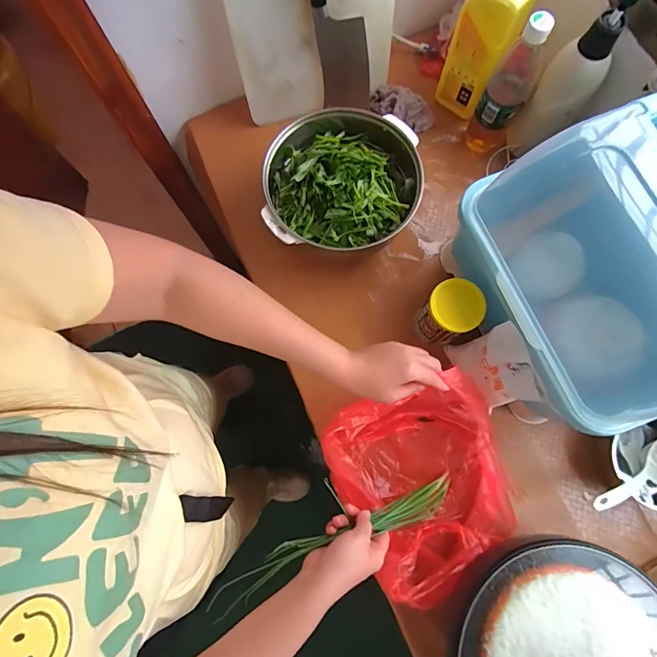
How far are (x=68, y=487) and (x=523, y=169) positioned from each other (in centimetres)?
56.1

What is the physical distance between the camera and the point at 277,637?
37.7 centimetres

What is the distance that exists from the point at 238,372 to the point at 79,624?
118.7cm

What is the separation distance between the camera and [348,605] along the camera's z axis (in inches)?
51.25

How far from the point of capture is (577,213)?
582mm

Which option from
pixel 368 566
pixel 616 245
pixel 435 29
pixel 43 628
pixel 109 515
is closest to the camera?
pixel 43 628

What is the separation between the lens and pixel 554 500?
59.4 cm

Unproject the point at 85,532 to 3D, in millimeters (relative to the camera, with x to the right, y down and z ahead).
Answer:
(-134, 113, 219)

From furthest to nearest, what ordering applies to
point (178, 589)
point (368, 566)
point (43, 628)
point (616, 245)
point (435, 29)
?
point (435, 29) > point (616, 245) > point (368, 566) > point (178, 589) > point (43, 628)

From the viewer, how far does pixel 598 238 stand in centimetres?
57.9

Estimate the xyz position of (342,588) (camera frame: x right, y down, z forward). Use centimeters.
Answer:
(1.4, 27.1, 41.5)

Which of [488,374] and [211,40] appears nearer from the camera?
[488,374]

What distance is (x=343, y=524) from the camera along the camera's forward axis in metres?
0.47

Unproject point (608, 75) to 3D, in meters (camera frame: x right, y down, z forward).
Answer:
(0.397, -0.359, 0.564)

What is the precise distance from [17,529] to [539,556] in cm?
51.2

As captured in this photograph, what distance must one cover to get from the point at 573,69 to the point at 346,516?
690mm

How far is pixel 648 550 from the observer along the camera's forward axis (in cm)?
58.0

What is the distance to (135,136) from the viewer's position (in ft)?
2.36

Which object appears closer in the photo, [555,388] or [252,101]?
[555,388]

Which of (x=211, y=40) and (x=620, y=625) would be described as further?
(x=211, y=40)

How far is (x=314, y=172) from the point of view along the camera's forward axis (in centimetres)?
57.4

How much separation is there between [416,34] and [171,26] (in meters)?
0.47

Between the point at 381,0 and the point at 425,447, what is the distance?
26.94 inches
